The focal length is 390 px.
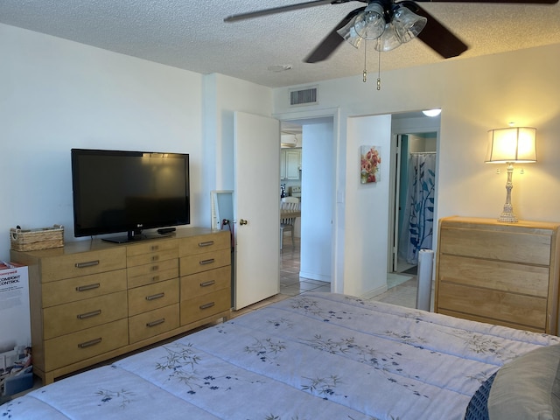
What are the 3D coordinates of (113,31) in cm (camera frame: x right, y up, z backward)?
(-119, 128, -283)

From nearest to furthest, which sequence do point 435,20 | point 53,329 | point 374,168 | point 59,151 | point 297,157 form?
point 435,20
point 53,329
point 59,151
point 374,168
point 297,157

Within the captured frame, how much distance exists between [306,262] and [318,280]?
0.31 meters

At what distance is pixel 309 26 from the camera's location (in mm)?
2691

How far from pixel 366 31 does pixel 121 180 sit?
7.14 feet

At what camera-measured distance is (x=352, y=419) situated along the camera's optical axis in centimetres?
115

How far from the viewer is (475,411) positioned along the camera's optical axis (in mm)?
1003

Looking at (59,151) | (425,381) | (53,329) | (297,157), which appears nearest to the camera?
(425,381)

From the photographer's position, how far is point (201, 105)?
408cm

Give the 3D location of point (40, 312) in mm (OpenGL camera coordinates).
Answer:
(-1507, -648, -2486)

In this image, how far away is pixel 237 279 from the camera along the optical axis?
162 inches

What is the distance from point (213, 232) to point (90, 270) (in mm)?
1191

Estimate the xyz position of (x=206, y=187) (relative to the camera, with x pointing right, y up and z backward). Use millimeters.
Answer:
(-770, 232, -4109)

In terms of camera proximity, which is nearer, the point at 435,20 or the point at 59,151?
the point at 435,20

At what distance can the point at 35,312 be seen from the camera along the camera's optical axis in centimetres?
258

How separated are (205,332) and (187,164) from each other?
6.80 ft

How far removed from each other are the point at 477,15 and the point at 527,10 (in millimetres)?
272

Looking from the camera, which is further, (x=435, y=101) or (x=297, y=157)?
(x=297, y=157)

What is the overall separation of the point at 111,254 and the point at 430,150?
6.15m

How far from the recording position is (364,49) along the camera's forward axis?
123 inches

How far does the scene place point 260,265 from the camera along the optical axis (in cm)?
441

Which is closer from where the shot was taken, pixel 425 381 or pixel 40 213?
pixel 425 381

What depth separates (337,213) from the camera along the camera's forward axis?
167 inches
